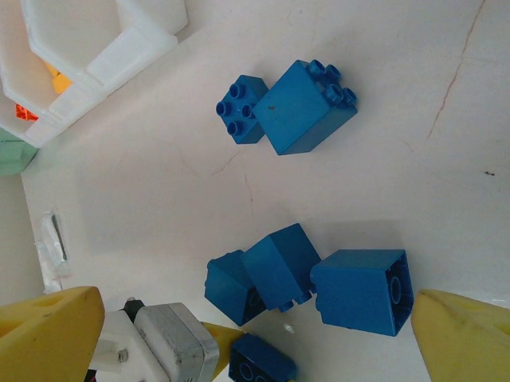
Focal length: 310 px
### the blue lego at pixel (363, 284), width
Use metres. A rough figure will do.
Roughly 0.05 m.

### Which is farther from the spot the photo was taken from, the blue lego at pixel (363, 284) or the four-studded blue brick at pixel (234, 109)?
The four-studded blue brick.

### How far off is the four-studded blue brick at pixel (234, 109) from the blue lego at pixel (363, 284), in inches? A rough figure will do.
Roughly 5 in.

